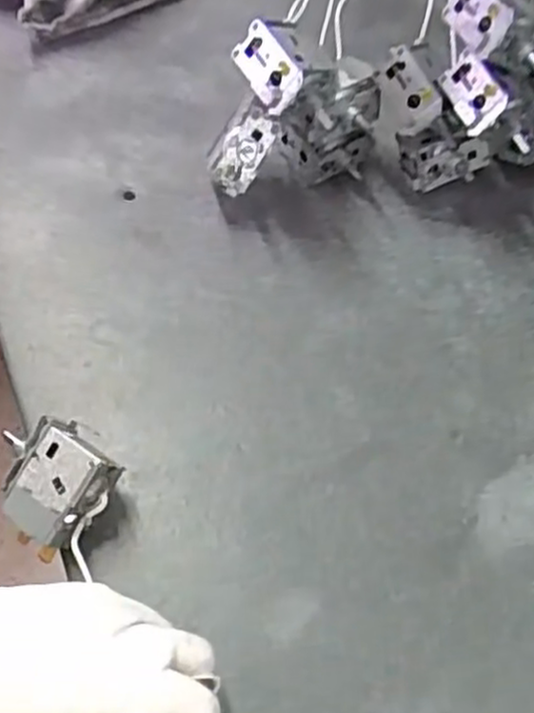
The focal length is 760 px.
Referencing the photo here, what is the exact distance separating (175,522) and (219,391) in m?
0.07

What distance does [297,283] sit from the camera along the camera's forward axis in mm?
417

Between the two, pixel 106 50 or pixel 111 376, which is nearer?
pixel 111 376

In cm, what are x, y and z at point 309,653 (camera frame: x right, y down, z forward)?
(1.8, 12.4, 30.4)

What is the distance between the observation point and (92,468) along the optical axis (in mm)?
309

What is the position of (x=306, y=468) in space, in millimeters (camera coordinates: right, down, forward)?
(18, 53, 350)

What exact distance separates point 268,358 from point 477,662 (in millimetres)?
172

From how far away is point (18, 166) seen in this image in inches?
17.97

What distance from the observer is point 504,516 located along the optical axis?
0.35 m

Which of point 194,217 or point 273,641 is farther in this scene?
point 194,217

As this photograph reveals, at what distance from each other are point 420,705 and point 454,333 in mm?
190

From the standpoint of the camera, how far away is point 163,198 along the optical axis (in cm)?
44.4

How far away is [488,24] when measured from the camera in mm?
380

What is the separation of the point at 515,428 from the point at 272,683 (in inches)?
6.73

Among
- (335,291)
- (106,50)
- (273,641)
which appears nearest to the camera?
(273,641)

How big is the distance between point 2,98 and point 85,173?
0.291 ft

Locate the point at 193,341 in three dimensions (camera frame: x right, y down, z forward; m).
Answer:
(-0.038, -0.007, 0.391)

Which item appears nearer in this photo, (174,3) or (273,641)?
(273,641)

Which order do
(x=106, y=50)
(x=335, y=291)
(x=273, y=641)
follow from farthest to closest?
(x=106, y=50)
(x=335, y=291)
(x=273, y=641)

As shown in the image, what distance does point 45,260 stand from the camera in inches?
16.59

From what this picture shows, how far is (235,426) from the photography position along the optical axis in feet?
1.18

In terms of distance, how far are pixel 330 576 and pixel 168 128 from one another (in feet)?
0.96

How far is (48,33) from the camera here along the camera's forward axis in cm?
51.2
